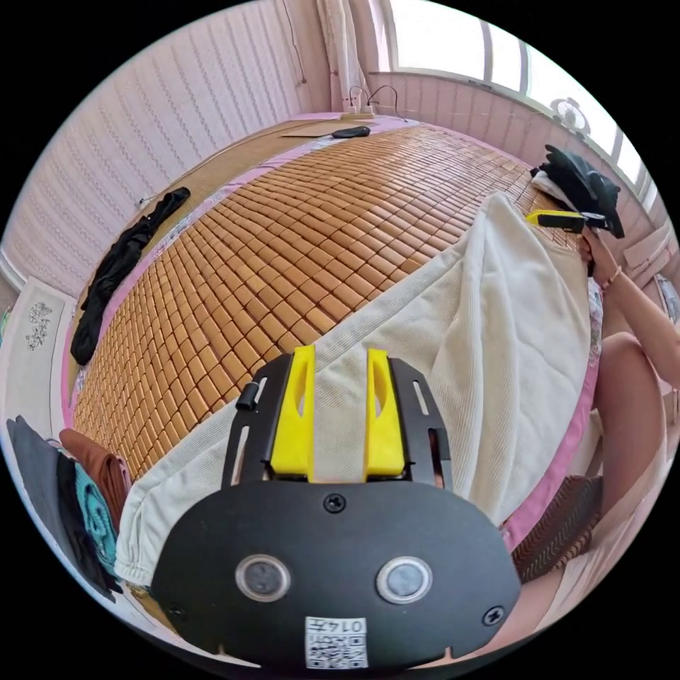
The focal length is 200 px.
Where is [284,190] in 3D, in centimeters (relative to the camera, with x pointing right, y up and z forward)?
(-14.8, 39.9, 40.4)

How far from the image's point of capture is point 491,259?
25.2cm

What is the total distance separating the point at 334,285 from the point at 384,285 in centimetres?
7.0

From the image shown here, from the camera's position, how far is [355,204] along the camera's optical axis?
0.345m

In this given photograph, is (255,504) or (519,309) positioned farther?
(519,309)

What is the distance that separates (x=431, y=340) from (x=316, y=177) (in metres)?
0.511

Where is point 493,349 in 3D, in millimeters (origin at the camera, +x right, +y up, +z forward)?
(184, -3, 203)

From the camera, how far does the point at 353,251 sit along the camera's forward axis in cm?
29.6

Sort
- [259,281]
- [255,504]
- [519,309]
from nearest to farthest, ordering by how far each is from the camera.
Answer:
[255,504] → [519,309] → [259,281]

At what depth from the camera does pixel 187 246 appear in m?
0.388

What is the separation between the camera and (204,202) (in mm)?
483

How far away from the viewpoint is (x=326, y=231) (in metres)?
0.322

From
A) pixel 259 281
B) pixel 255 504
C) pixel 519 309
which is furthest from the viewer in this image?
pixel 259 281

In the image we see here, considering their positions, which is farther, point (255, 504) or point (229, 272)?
point (229, 272)

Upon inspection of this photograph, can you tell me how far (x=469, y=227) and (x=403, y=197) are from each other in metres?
0.148

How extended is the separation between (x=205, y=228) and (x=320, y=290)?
1.414ft

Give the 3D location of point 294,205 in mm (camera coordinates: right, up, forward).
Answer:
(-105, 311, 367)

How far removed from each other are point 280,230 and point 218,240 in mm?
163

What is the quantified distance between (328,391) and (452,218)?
38.8cm

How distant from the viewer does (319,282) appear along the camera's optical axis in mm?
281

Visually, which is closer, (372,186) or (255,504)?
(255,504)

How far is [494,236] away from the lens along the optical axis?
27.6 cm

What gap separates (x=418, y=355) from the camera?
221 millimetres
